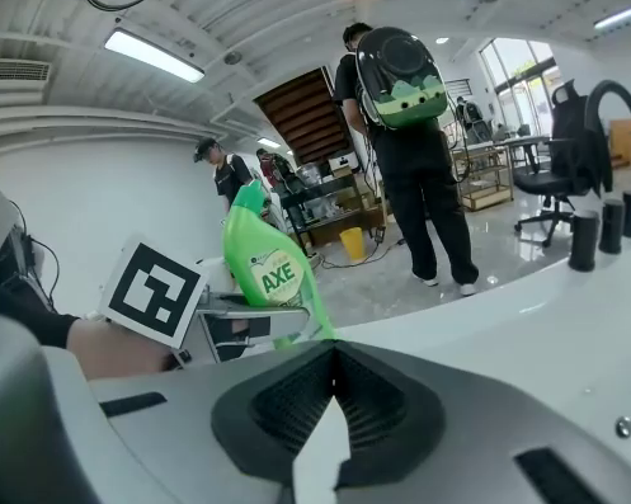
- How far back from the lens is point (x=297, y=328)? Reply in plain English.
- Relative to the camera, point (x=297, y=328) sits at a depth of 0.7 feet.
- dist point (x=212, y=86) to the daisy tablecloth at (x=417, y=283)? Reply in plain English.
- I can't tell, because I don't see any daisy tablecloth.
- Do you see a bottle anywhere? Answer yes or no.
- yes
